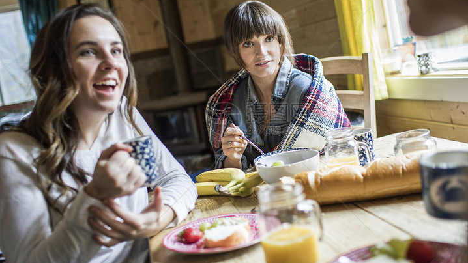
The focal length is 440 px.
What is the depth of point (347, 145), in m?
1.014
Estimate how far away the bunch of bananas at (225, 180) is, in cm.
110.5
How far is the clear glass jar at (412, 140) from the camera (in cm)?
93.4
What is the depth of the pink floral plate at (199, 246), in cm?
79.0
